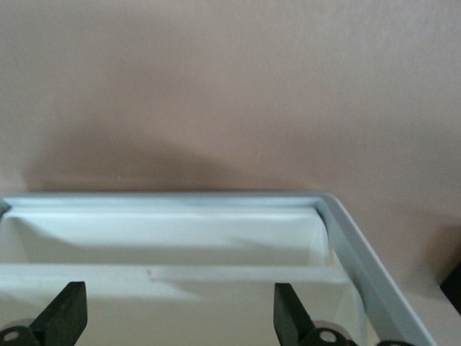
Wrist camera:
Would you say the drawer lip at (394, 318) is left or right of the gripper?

right

